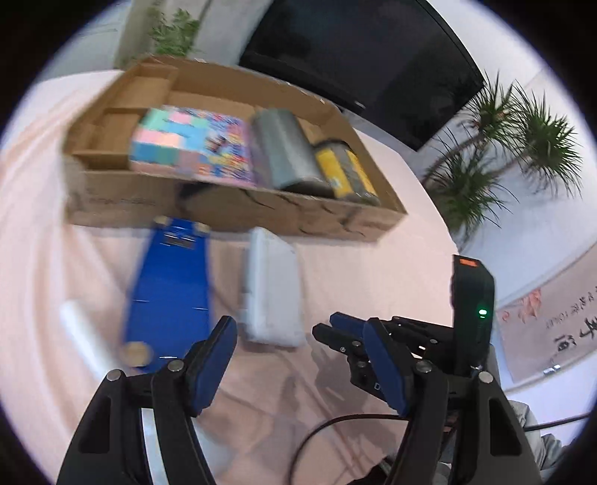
Operator: Which has the larger depth value, pixel (416, 150) or the white flat box at (273, 291)?
Robot: pixel (416, 150)
Operator: how far away is the pastel cube at (163, 138) from the camera in this shot
Answer in mm. Roughly is fine.
Robot: 132 mm
Operator: Answer this for the image: the colourful flat pack at (223, 149) closer to the camera than the cardboard box at (231, 209)?
Robot: no
Operator: How much is the distance from the pastel cube at (163, 138) to the grey cylinder at (287, 149), in mm? Roughly is fine.
Robot: 140 mm
